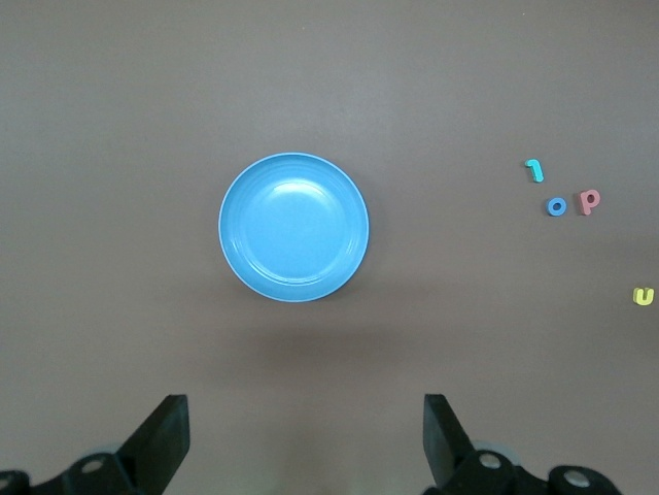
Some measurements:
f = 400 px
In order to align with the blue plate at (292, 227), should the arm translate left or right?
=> Left.
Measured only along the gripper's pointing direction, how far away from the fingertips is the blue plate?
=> 38.6 centimeters.
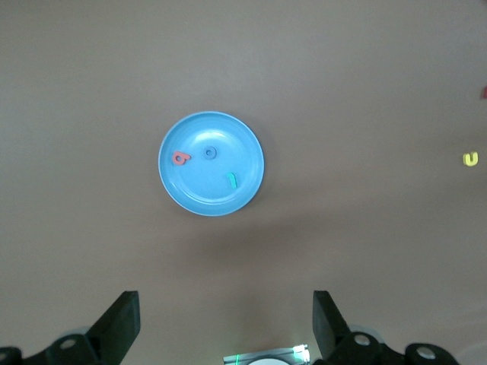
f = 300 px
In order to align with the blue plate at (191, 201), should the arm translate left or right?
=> Left.
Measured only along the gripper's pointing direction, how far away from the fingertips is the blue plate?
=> 41.4 centimeters.
